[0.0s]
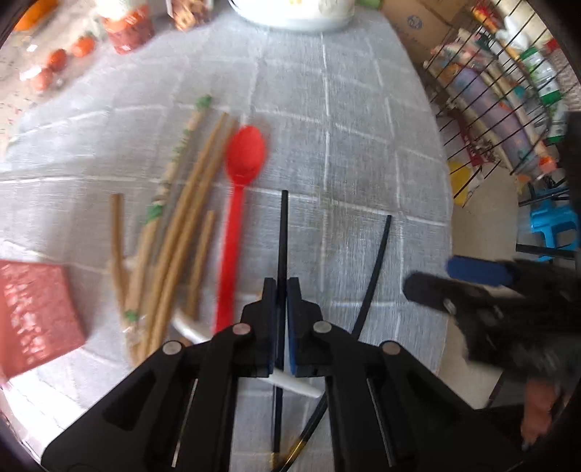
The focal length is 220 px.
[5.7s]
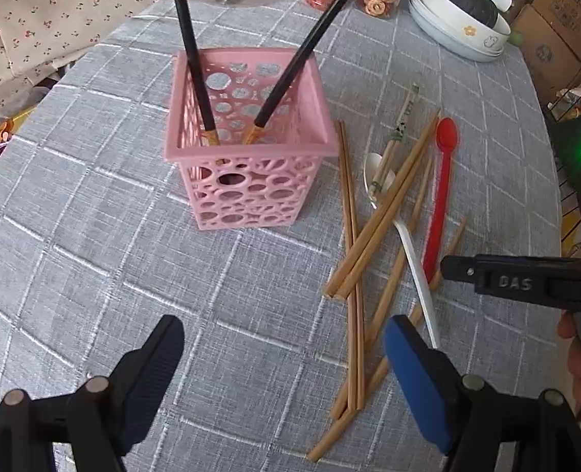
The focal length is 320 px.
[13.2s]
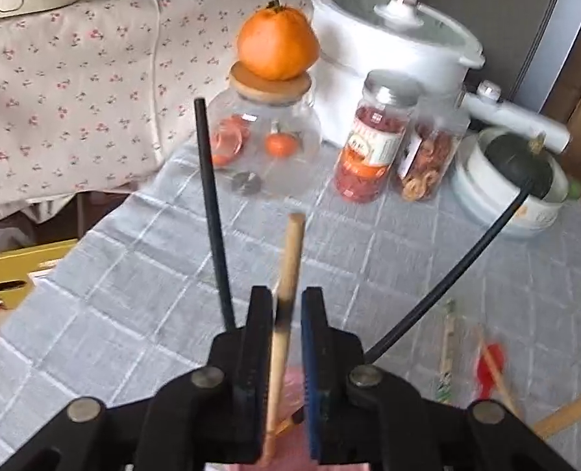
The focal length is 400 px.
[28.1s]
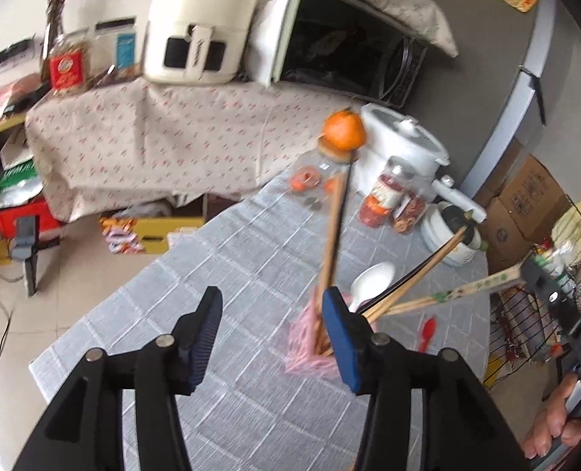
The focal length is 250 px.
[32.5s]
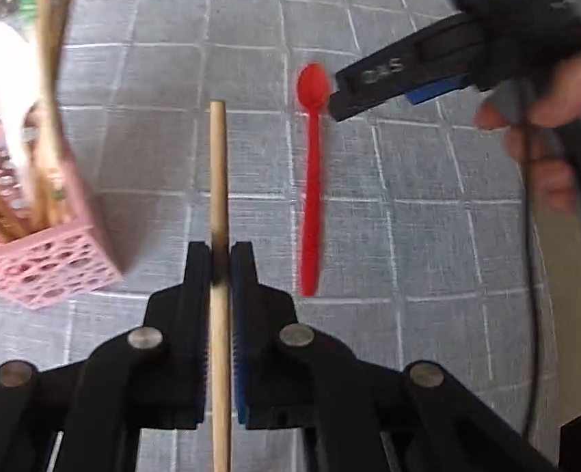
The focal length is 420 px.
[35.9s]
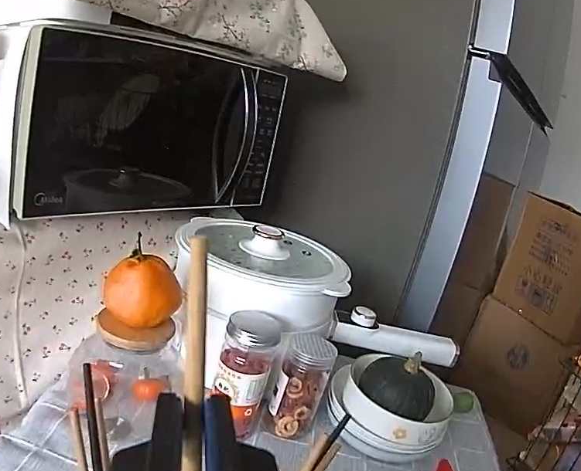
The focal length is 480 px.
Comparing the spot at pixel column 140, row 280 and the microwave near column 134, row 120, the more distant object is the microwave near column 134, row 120.
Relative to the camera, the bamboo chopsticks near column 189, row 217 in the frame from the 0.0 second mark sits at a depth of 144 mm.
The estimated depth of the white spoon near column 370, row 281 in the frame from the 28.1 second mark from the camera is 237 mm.
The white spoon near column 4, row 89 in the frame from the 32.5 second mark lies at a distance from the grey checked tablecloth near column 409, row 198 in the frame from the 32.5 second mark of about 274 mm.
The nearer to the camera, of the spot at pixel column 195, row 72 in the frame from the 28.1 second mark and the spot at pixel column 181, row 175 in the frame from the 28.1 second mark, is the spot at pixel column 195, row 72 in the frame from the 28.1 second mark.
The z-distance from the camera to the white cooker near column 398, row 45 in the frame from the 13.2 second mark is 386 mm.
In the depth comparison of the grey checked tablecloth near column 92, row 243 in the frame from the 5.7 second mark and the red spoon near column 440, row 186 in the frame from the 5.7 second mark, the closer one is the grey checked tablecloth.
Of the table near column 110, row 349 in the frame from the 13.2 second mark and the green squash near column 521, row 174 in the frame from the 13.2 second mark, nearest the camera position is the table.
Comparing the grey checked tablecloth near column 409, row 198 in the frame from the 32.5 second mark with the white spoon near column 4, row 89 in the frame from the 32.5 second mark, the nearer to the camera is the white spoon.
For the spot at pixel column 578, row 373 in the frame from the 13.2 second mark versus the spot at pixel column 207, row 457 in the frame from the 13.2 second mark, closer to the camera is the spot at pixel column 207, row 457 in the frame from the 13.2 second mark.
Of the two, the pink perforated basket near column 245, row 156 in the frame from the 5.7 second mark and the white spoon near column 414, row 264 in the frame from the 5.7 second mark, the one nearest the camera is the pink perforated basket.
